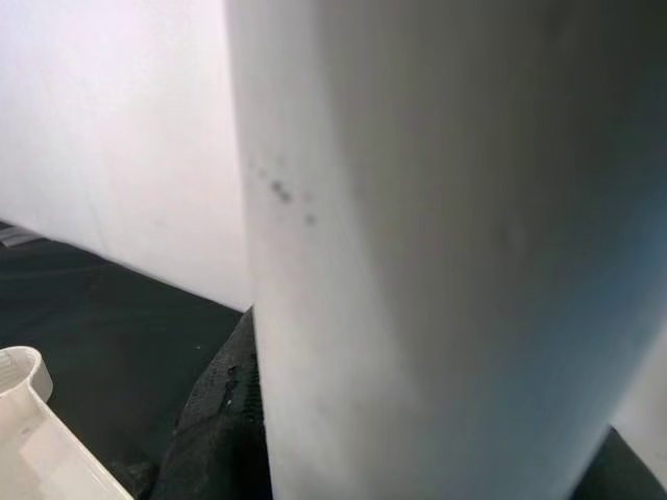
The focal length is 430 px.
[INFO] distance from camera to the spot at pixel (289,285): 3.1 inches
[INFO] depth at the spot at pixel (597,208): 3.1 inches
[INFO] estimated depth of the spot at pixel (462,172): 2.9 inches
[INFO] the spot at pixel (394,347) distance to camera: 2.7 inches
[INFO] camera depth of the spot at pixel (538,218): 2.9 inches
